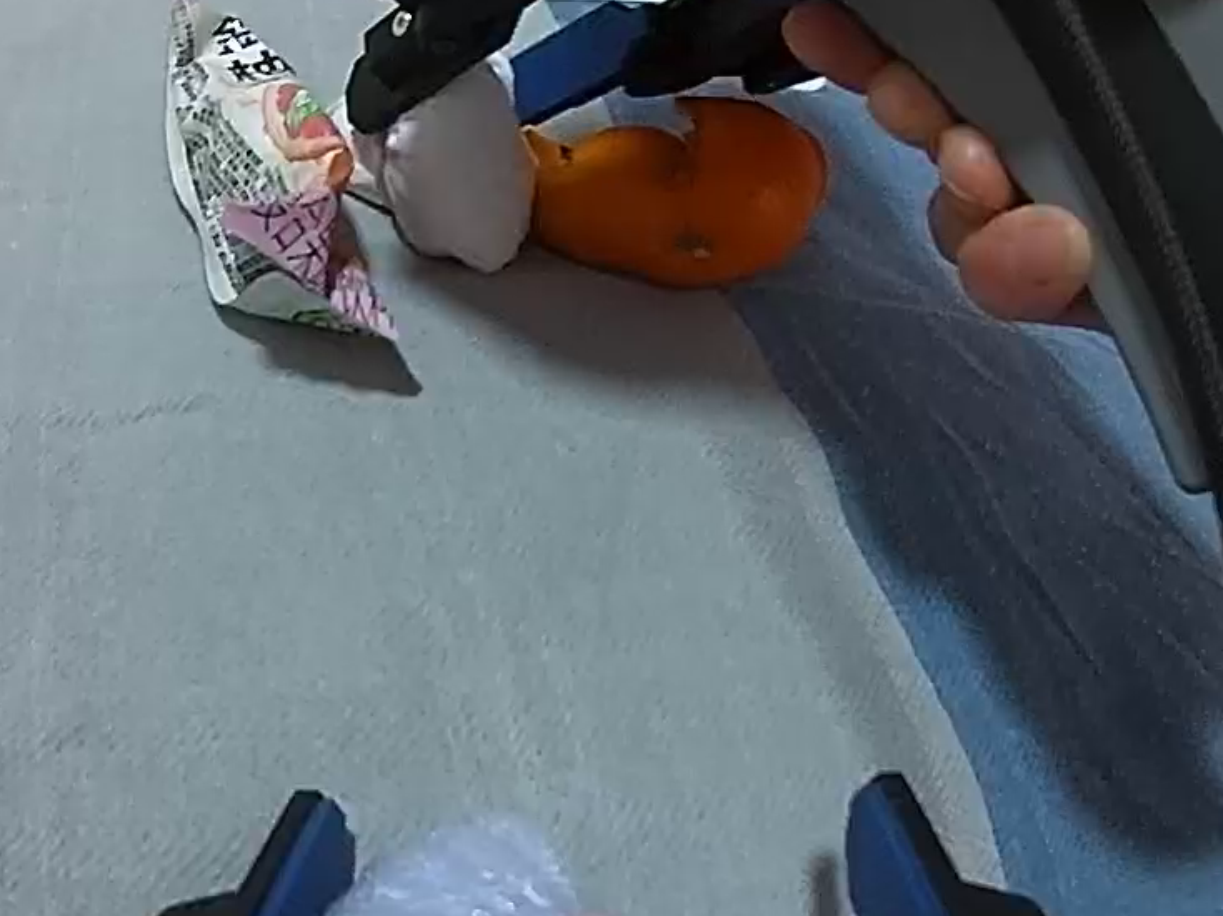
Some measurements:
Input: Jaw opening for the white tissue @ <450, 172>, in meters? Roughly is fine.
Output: Maybe 0.03 meters.
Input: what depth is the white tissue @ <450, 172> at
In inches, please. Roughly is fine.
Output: Its depth is about 8 inches.
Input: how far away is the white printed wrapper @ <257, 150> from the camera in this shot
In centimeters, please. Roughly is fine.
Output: Roughly 19 centimeters.
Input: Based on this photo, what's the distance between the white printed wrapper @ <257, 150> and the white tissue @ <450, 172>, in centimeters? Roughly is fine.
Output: It comes to 4 centimeters.
